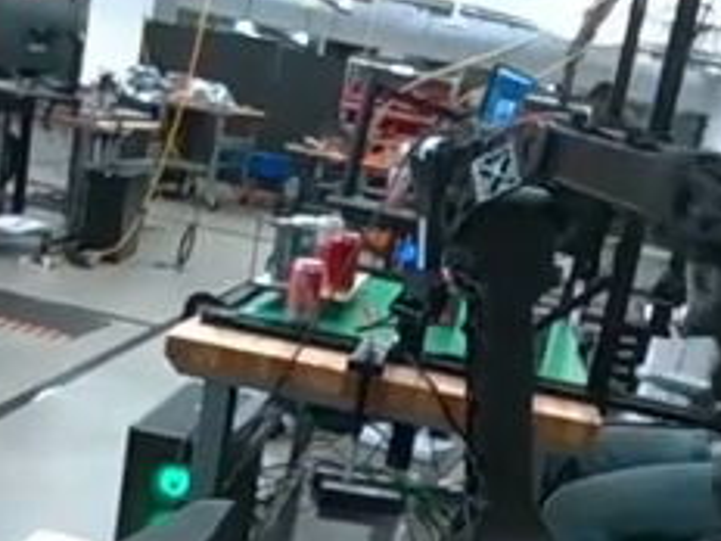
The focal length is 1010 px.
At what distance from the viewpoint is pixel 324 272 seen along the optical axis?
2.083 m

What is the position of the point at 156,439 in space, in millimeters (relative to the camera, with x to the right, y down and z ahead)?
(-444, 376, 2236)

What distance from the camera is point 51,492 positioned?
304.0 centimetres

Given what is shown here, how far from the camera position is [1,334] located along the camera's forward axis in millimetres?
4448

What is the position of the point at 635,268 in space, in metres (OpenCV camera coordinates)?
(0.500, -0.002, 1.801)

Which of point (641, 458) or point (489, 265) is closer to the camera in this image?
point (489, 265)

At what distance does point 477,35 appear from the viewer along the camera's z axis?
541.4cm

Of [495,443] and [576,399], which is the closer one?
[495,443]

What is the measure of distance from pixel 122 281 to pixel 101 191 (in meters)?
0.508

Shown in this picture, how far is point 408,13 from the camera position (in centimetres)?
547.1

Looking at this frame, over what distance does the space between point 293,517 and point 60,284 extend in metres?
3.059

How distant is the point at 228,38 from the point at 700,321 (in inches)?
215.35

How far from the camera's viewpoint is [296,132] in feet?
18.916

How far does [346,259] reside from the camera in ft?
7.056

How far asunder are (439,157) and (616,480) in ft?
4.237

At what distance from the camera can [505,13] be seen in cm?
533.8

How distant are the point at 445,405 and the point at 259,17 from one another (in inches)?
169.14

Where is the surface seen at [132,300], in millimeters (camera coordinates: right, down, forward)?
(-1179, 166, 5384)

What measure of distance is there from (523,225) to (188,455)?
1620 millimetres

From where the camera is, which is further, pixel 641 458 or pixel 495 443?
pixel 641 458

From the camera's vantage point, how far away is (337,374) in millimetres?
1763
